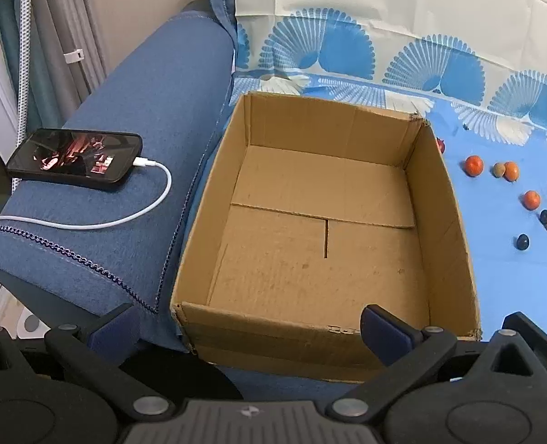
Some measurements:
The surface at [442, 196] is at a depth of 386 mm.
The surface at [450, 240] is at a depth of 351 mm.
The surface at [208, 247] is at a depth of 369 mm.
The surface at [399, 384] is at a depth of 67 mm.
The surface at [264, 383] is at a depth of 353 mm.
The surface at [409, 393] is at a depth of 63 mm.
